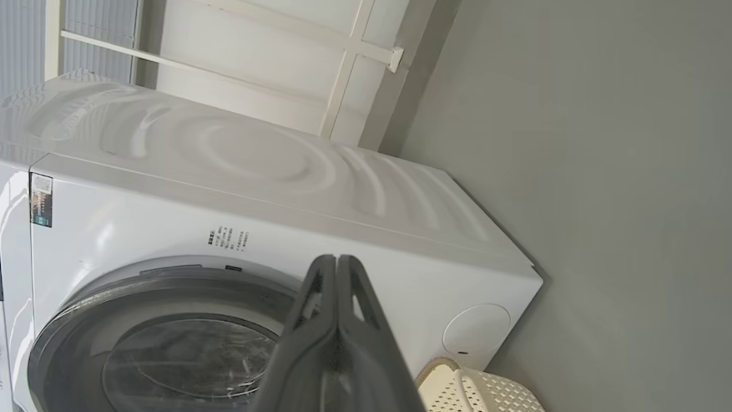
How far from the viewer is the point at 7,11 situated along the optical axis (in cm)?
100.9

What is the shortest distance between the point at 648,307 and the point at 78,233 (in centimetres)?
63.9

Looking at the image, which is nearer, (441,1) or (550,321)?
(550,321)

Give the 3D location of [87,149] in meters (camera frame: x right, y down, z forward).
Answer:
(-0.335, -0.068, 0.457)

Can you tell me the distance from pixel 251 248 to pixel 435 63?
876mm

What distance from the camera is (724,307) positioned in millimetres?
407

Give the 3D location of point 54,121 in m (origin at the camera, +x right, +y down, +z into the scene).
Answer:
(-0.407, -0.110, 0.489)

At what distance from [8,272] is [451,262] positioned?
21.57 inches

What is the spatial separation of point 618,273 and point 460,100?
1.867ft

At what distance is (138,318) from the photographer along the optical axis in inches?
18.75

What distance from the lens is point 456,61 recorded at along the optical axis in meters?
1.043

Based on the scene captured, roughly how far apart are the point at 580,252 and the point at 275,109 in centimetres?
90.8

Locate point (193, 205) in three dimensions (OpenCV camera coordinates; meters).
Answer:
(-0.194, -0.001, 0.444)

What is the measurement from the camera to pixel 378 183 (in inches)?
26.33

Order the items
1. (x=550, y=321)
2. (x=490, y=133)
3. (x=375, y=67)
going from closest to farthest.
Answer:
(x=550, y=321) → (x=490, y=133) → (x=375, y=67)

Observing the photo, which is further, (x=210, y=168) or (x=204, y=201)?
(x=210, y=168)

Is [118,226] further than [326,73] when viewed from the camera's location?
No

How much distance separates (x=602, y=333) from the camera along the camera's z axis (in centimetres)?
52.3

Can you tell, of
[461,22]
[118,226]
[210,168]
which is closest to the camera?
[118,226]

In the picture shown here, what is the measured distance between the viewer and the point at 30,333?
485 millimetres

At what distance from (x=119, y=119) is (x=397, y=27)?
3.039 feet

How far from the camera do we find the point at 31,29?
40.96 inches

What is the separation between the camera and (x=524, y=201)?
0.703 metres
